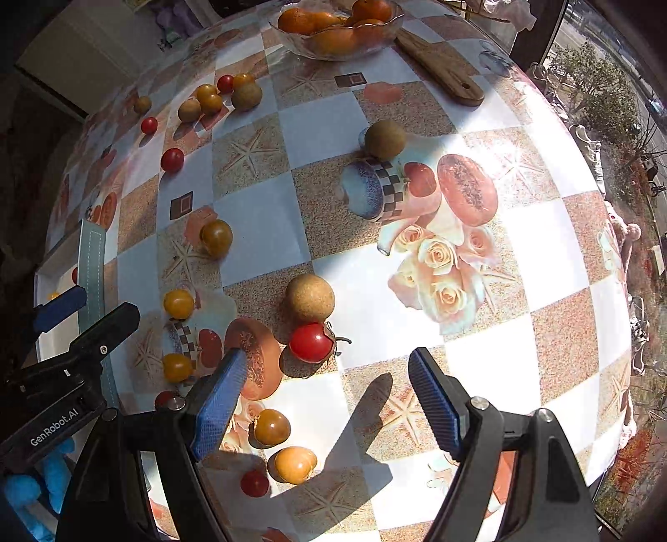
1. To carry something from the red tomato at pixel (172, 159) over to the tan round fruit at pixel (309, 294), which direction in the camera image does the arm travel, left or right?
right
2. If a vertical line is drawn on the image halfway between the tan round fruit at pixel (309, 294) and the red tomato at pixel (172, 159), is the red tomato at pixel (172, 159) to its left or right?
left
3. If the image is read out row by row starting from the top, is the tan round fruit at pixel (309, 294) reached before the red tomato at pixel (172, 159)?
no
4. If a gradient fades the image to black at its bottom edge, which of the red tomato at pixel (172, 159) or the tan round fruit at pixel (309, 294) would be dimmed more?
the tan round fruit
